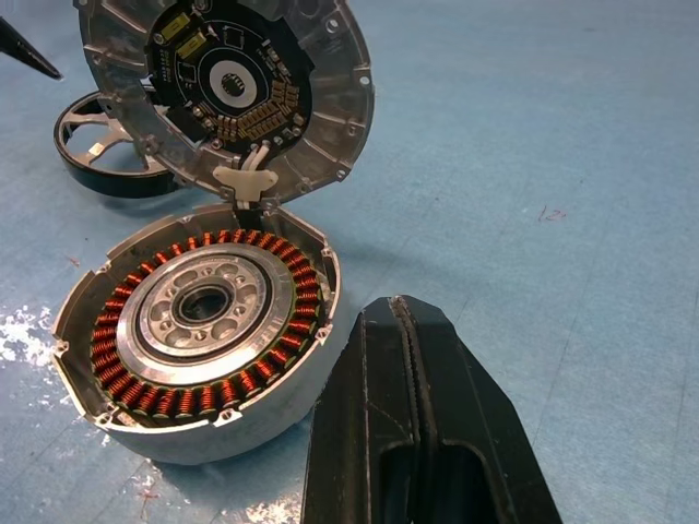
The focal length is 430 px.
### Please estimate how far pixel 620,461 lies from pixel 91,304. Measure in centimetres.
about 18.8 centimetres

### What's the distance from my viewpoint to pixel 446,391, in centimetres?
about 6.8 centimetres

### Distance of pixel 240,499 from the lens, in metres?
about 0.138 metres

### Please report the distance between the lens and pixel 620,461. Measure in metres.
about 0.132 metres

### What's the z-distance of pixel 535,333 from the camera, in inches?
about 6.5 inches

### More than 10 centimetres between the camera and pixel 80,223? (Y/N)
Y

